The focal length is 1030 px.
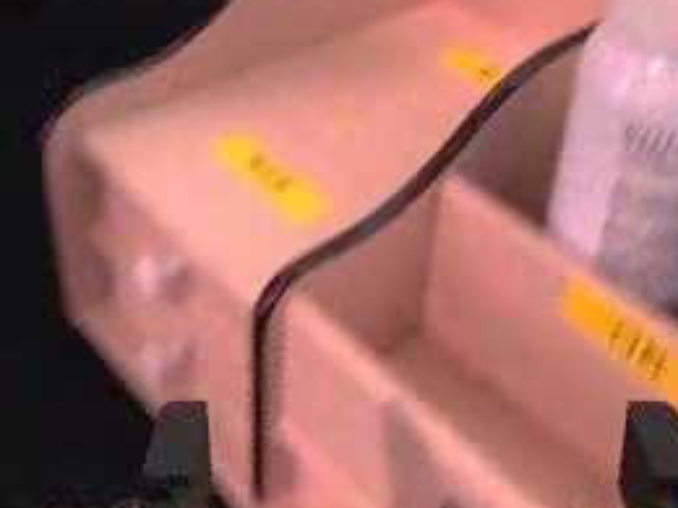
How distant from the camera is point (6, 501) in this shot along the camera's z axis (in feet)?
1.10

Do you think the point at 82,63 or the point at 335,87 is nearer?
the point at 335,87

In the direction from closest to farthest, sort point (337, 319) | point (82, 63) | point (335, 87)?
point (337, 319)
point (335, 87)
point (82, 63)

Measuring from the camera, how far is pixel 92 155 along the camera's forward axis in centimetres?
33.5

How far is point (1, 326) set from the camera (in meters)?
0.39

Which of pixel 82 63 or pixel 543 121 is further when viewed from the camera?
pixel 82 63

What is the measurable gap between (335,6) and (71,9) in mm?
243

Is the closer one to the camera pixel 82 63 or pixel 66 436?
pixel 66 436

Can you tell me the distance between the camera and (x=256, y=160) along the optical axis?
33.3cm

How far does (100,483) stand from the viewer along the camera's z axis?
0.34 m

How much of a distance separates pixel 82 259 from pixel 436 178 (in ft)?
0.47

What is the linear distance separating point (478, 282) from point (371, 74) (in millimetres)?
111

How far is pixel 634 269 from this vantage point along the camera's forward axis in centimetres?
26.8

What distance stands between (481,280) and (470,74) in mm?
111

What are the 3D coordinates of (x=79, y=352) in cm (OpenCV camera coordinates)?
(-9.3, 3.4, 38.1)

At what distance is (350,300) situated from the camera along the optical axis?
0.972 feet

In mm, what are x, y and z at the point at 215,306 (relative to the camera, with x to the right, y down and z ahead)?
(-37, 15, 316)

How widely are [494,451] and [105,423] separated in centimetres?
13.4

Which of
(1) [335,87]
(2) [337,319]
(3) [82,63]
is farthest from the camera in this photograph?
(3) [82,63]

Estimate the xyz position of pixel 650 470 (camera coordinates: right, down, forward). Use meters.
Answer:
(0.045, 0.030, 0.151)

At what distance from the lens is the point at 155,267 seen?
32.4 centimetres

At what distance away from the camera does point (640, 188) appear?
25.2 cm

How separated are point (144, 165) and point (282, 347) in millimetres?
83
